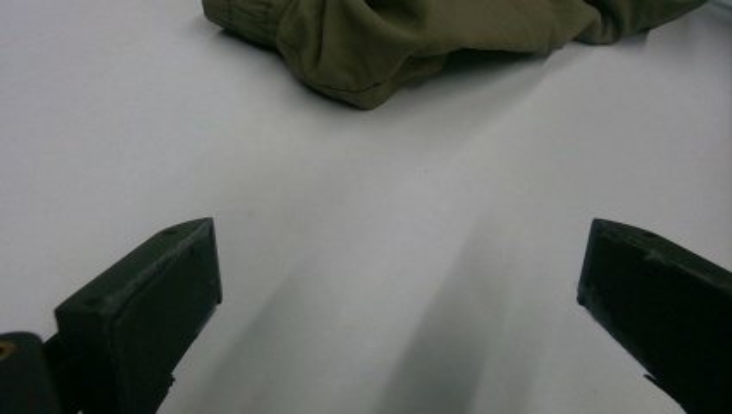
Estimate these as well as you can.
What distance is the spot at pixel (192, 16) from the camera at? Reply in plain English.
Roughly 0.196 meters.

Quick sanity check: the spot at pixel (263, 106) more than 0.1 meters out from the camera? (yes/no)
yes

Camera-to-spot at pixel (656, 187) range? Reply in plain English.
Roughly 0.186 meters from the viewpoint.

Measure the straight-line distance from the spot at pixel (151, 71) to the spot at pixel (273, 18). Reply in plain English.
Straight line: 0.061 meters.

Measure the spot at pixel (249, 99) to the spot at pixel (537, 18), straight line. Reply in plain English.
Looks like 0.157 meters.

